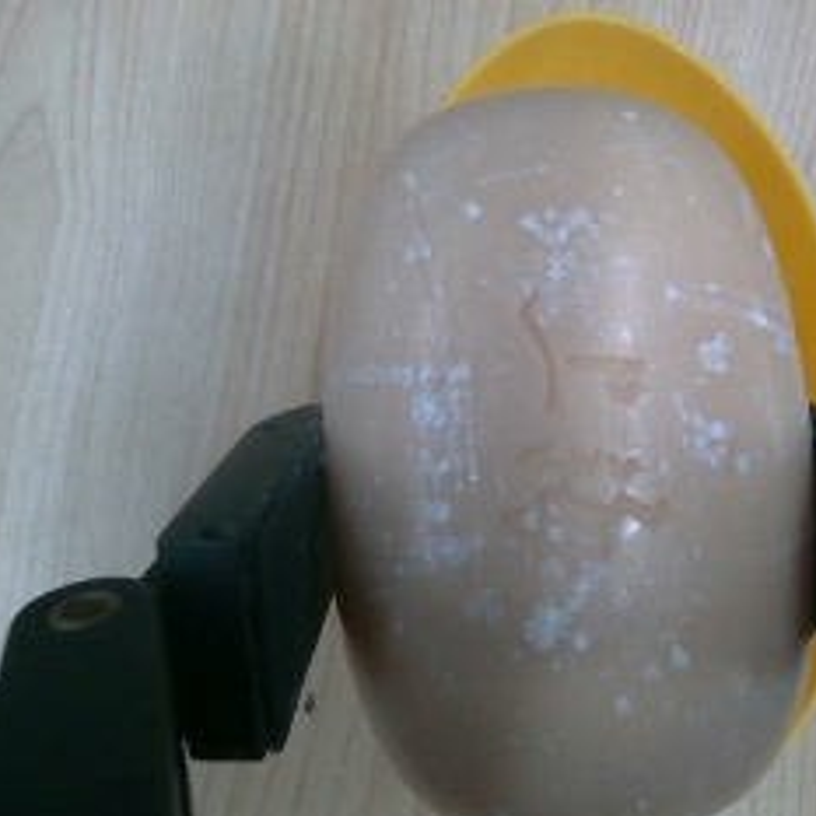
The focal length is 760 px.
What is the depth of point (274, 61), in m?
0.183
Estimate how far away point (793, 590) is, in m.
0.082
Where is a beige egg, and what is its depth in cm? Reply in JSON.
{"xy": [569, 425], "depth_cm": 7.2}
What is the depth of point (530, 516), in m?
0.072
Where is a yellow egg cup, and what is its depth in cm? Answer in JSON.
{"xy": [586, 50], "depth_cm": 13.1}
